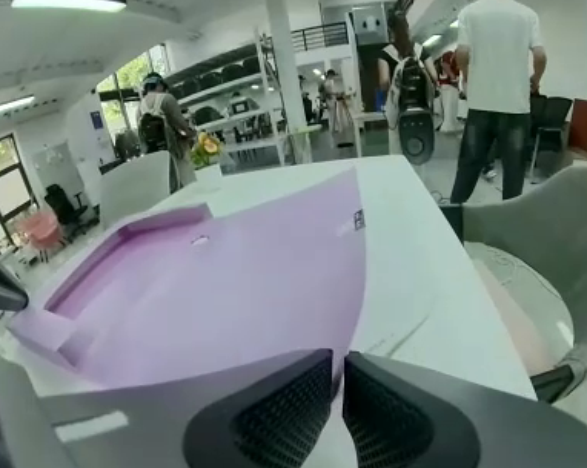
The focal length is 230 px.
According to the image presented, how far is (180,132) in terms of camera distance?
2049mm

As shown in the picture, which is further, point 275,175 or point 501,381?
point 275,175

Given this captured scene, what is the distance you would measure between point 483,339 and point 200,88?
11.953 feet

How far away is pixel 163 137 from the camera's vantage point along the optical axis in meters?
2.009

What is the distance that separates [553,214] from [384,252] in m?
0.460

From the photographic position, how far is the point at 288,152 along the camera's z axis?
337.1 centimetres

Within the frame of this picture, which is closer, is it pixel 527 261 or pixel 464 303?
pixel 464 303

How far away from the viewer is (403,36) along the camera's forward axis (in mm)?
1365

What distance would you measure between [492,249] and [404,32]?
1.899 m

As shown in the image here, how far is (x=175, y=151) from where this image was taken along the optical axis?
2.100 m

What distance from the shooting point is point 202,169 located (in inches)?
23.24

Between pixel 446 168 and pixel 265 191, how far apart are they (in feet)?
9.948

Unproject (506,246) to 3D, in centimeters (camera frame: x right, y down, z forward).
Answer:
(53.3, 3.0, 43.1)

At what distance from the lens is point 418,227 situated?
26.6cm

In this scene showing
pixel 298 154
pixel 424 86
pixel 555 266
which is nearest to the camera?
pixel 555 266

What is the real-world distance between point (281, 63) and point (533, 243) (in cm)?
342.3

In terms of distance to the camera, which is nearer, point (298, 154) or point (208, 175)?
point (208, 175)

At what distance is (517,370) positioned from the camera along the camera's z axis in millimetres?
97

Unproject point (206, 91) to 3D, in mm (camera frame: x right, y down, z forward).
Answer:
(-1191, -1843, 2755)

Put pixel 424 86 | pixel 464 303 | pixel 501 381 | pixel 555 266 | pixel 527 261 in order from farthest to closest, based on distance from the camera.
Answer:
pixel 424 86 → pixel 527 261 → pixel 555 266 → pixel 464 303 → pixel 501 381

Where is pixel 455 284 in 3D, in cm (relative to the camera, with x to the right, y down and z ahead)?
(14.7, 4.7, 17.5)

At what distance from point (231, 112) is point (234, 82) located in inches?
16.80

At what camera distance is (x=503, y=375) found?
0.325 feet
